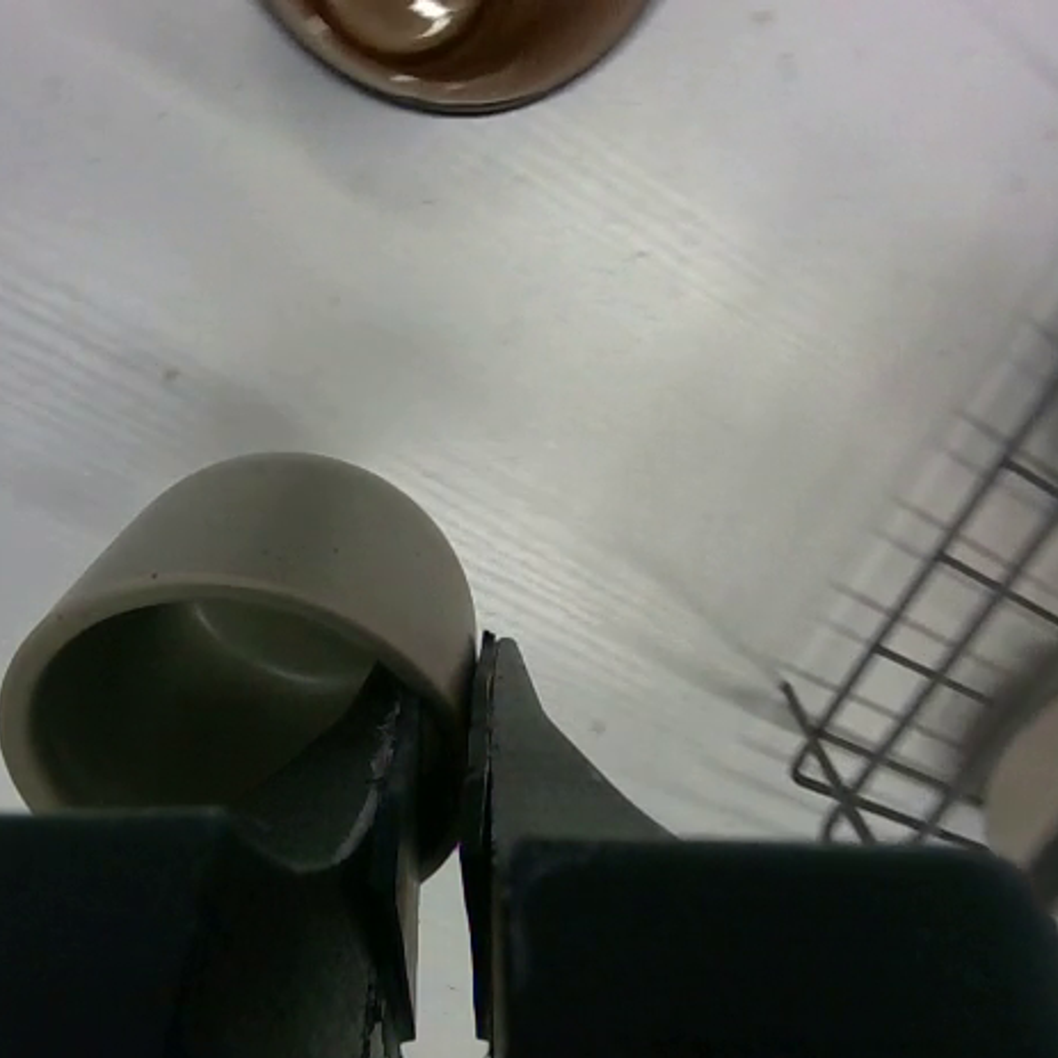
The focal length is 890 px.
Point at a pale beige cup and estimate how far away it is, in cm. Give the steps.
Location: (275, 554)
Edge pixels: (49, 614), (470, 675)
Apparent size = sqrt((470 - 49)**2 + (675 - 614)**2) = 425 px
Real size ~ 5.4 cm
Depth = focal length * real size / apparent size = 890 * 5.4 / 425 = 11.3 cm
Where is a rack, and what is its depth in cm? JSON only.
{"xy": [981, 599], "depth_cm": 28.0}
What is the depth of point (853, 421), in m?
0.248
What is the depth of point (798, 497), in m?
0.254
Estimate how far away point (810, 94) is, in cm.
21.3
